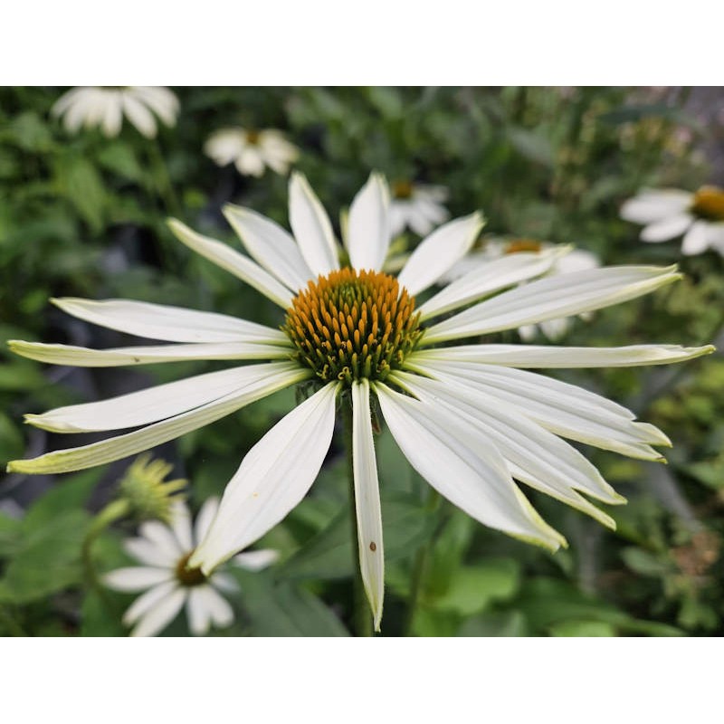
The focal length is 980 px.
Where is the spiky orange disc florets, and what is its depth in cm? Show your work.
Position in the image: (353, 325)
Opposite edges: (282, 328), (418, 323)
Span in pixels = sqrt((418 - 282)^2 + (328 - 323)^2) = 136 px
Real span ≈ 2.5 cm
Depth = focal length * real span / span in pixels = 980 * 2.5 / 136 = 18.0 cm
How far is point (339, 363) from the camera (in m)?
0.172
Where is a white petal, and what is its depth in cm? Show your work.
Position in the image: (564, 356)
Opposite edges: (409, 358), (713, 350)
Span in pixels = sqrt((713 - 409)^2 + (358 - 350)^2) = 304 px
Real span ≈ 5.1 cm
Depth = focal length * real span / span in pixels = 980 * 5.1 / 304 = 16.4 cm
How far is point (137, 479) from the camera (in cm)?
25.5
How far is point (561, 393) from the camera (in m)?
0.162
